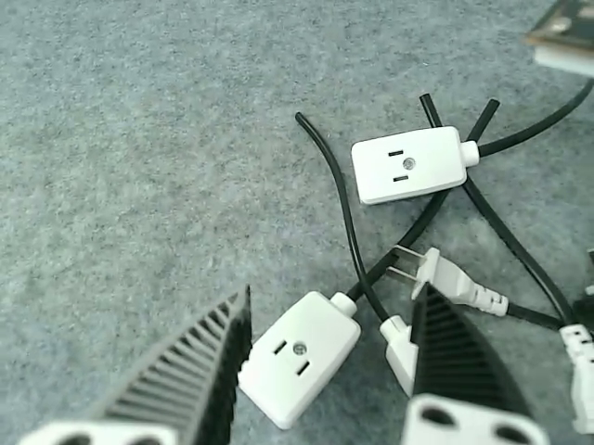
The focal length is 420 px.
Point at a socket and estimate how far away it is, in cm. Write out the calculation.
Position in the image: (299, 358)
Opposite edges: (256, 405), (346, 296)
Span in the image = sqrt((346 - 256)**2 + (405 - 296)**2) = 141 px
Physical span ~ 5.7 cm
Depth = focal length * physical span / span in the image = 420 * 5.7 / 141 = 17.0 cm
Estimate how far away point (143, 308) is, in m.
0.20
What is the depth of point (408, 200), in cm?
21.2
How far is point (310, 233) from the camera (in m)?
0.21
